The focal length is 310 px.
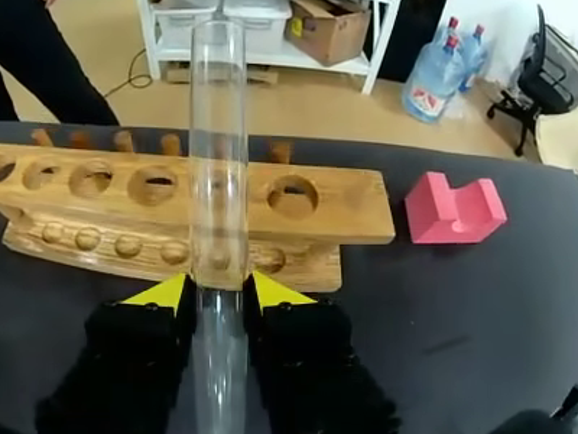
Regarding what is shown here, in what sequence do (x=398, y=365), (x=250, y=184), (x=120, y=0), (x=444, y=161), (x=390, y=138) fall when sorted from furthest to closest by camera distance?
(x=120, y=0) → (x=390, y=138) → (x=444, y=161) → (x=398, y=365) → (x=250, y=184)

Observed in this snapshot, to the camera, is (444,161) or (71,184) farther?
(444,161)

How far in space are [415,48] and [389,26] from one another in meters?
0.348

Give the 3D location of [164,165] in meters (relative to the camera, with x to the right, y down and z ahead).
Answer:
(-0.055, -0.022, 0.125)

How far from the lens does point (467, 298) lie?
0.702 feet

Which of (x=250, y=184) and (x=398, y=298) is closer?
(x=250, y=184)

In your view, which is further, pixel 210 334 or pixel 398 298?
pixel 398 298

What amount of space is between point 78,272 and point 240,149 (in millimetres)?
152

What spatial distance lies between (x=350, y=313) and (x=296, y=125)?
1225mm

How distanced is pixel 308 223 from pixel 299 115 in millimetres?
1324

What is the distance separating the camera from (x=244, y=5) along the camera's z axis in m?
1.126

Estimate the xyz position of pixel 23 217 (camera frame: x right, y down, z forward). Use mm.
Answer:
(-179, 9, 153)

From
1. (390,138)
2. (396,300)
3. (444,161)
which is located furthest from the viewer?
(390,138)

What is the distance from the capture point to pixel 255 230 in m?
0.115

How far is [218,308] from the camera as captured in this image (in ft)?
0.338

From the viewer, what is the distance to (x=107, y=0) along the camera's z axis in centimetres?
179.5

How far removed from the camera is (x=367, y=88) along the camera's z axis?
4.942ft

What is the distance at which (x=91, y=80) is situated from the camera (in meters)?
1.304

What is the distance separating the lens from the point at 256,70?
1.411 metres

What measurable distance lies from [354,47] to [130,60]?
126.3cm

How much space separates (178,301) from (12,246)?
177mm

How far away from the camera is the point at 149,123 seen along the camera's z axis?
121.9 centimetres

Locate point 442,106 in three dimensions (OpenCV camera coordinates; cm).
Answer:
(84.7, -53.5, 140.7)
